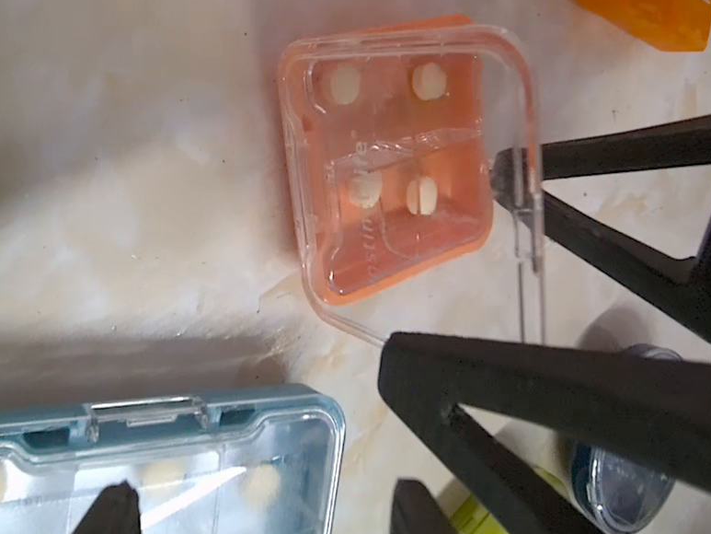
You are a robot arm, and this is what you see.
**Please tell me the depth of point 330,505 as seen from the camera. (Unit: cm) Roughly is fine.**
18 centimeters

**So how far away from us is point 386,109 in this picture? (Unit: cm) Roughly is fine.**
17 centimeters

**which of point 434,117 and point 461,318 does the camera see from farther away**
point 461,318

**What depth would a depth sensor at the camera report for point 131,169? (Unit: cm) Roughly is fine.**
14 centimeters

**Is point 398,40 less than 11 centimeters out from the lens? Write 1 for yes and 0 for no.**
0

**the depth at point 271,243? (Unit: cm) Roughly is fine.**
17 centimeters

**Work out how far point 131,169 is from point 398,40. (Unit: cm) Roughly is fine.**
8 centimeters

